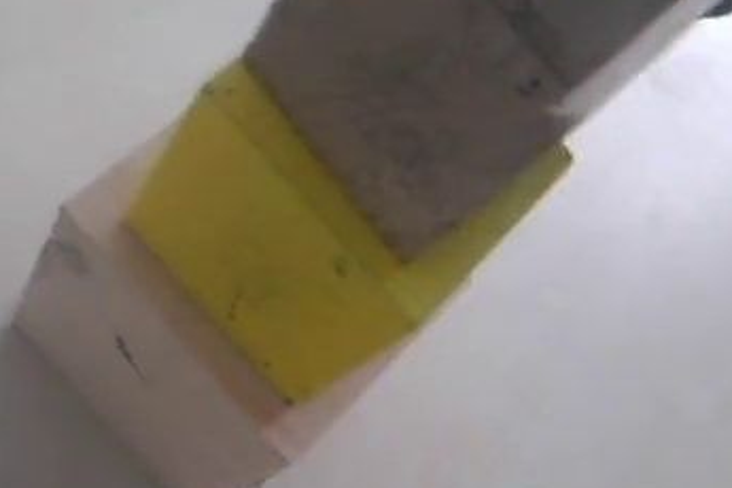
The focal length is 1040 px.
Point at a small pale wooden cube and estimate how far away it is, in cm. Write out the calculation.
Pixel: (107, 310)
Opposite edges: (66, 204), (308, 446)
Apparent size = sqrt((308 - 66)**2 + (446 - 204)**2) = 342 px
True size ~ 8.0 cm
Depth = focal length * true size / apparent size = 1040 * 8.0 / 342 = 24.3 cm
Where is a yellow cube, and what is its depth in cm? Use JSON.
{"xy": [249, 219], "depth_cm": 20.8}
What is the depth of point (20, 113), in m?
0.331
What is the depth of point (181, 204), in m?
0.223
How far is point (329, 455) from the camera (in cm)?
34.0
